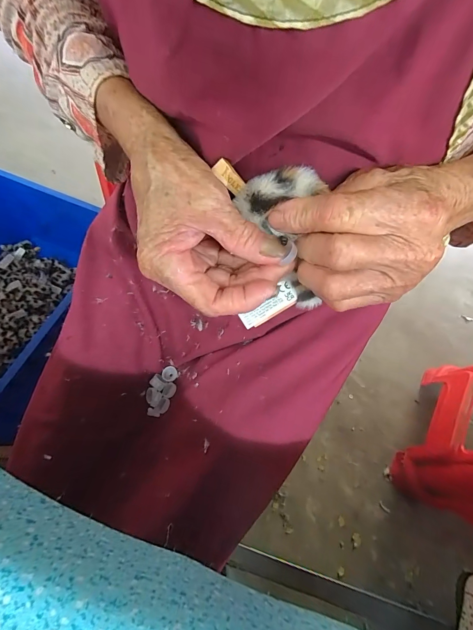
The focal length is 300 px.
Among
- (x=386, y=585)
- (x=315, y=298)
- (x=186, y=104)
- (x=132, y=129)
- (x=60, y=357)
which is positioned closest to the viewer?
(x=186, y=104)

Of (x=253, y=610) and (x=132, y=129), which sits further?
(x=132, y=129)

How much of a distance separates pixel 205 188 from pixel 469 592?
2.955ft

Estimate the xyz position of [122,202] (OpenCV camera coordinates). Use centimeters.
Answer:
(-12.2, -12.1, 31.8)

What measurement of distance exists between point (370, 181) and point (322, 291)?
0.07 m

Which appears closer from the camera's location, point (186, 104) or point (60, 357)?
point (186, 104)

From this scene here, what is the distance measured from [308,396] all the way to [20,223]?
1.11 metres

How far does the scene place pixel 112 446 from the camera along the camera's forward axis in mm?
284

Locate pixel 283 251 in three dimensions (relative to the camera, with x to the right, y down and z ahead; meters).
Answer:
(0.029, -0.039, 0.181)

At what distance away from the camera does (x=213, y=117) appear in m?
0.15

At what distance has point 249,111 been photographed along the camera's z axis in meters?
0.14

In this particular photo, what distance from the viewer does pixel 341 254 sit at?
0.15m

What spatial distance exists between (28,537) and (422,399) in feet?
3.44

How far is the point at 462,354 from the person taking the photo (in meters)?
1.02

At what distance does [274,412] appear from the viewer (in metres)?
0.25

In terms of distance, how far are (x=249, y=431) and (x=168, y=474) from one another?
7.9 cm

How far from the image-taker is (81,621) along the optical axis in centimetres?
9.6

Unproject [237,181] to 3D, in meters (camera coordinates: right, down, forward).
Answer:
(0.001, -0.086, 0.192)

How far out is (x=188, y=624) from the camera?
102 mm

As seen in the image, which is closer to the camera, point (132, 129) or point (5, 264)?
point (132, 129)

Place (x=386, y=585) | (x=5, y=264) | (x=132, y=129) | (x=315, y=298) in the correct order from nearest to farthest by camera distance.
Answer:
(x=132, y=129)
(x=315, y=298)
(x=386, y=585)
(x=5, y=264)

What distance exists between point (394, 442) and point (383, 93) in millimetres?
938

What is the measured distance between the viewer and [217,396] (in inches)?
10.29
